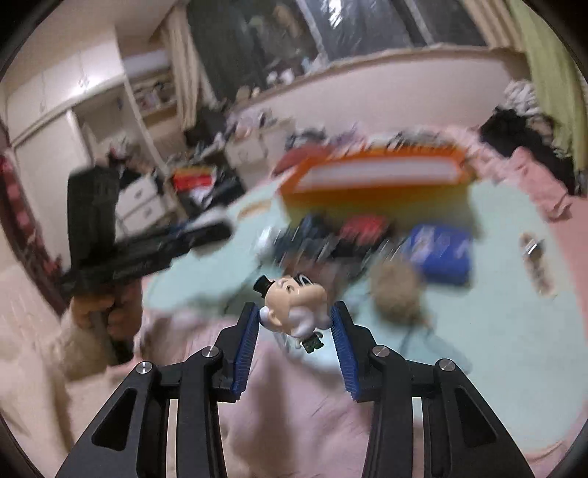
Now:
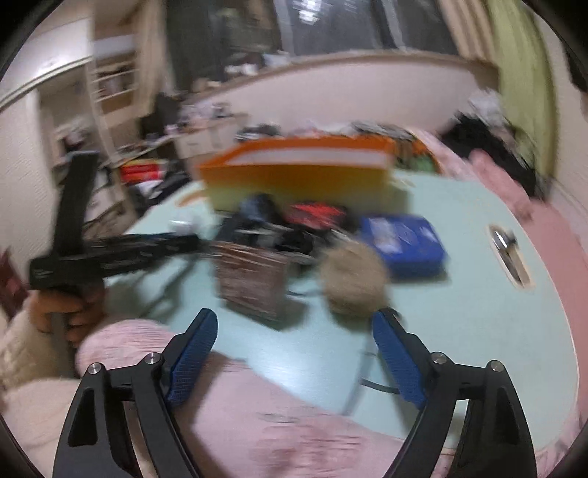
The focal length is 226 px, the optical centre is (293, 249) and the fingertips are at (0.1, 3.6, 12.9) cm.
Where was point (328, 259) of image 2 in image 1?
[376, 271]
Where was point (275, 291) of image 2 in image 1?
[333, 298]
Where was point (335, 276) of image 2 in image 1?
[380, 286]
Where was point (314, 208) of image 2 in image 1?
[367, 224]
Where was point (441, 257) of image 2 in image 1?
[471, 267]
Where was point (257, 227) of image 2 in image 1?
[319, 241]
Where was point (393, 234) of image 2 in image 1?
[432, 246]
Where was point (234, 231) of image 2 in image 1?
[299, 246]
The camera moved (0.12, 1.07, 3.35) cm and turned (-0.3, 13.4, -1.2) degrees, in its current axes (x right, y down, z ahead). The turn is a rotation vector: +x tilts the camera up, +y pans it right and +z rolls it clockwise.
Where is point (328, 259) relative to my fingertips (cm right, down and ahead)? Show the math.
Same point in image 1: (376, 271)
Lens distortion: small
Corrected for the turn = (376, 271) rotated by (0.3, -13.4, 1.2) degrees = (319, 270)
Disparity in y = 270 - 259 = 11 px
Pixels from centre = 270 - 249 = 21 px
Depth = (focal length * move down - pixels from centre * move ahead) / disparity = (226 * 1.07 - 21 * 3.35) / 11 = (241.82 - 70.35) / 11 = 171.47 / 11 = 15.6 cm
Right of the camera = (x - centre x) * depth / focal length = (328 - 293) * 15.6 / 226 = 2.4 cm
Down from the camera = (y - centre y) * depth / focal length = (259 - 249) * 15.6 / 226 = 0.7 cm
From the fingertips = (right, down, depth) - fingertips = (2.4, 0.7, 15.6) - (0.1, 3.6, 12.9) = (2.3, -2.9, 2.7) cm
Between the fingers? no
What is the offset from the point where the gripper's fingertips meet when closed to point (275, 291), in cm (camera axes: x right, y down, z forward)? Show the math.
Same point in image 1: (333, 298)
Lens distortion: small
Corrected for the turn = (333, 298) rotated by (0.3, -13.4, 1.2) degrees = (279, 296)
Disparity in y = 296 - 291 = 5 px, too small to triangulate
Depth ~ 13.6 cm
Right of the camera = (x - centre x) * depth / focal length = (275 - 293) * 13.6 / 226 = -1.1 cm
Down from the camera = (y - centre y) * depth / focal length = (291 - 249) * 13.6 / 226 = 2.5 cm
From the fingertips = (right, down, depth) - fingertips = (-1.1, 2.5, 13.6) - (0.1, 3.6, 12.9) = (-1.2, -1.1, 0.7) cm
Between the fingers? maybe
